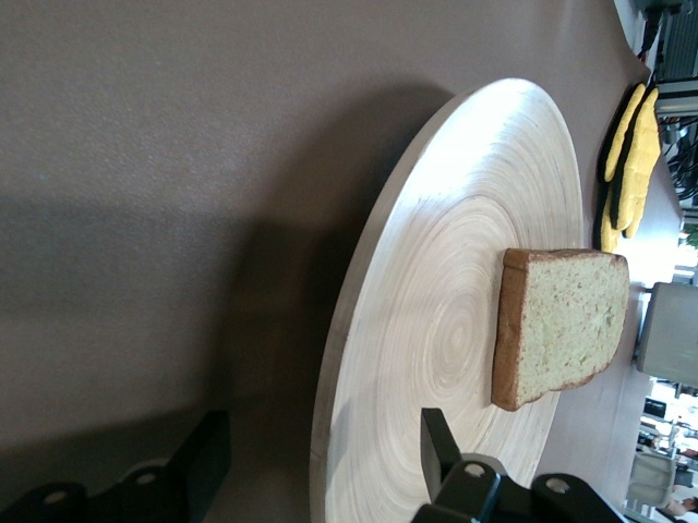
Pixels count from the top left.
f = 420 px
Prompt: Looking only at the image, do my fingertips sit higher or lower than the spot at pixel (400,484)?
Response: Higher

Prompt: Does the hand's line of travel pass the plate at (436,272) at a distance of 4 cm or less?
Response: No

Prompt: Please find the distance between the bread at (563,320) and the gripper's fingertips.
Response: About 22.8 cm

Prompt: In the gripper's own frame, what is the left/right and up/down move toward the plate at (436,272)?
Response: 5.6 cm right, 5.3 cm up

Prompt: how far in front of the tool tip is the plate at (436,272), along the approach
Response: About 7.1 cm

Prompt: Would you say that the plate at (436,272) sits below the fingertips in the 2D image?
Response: No

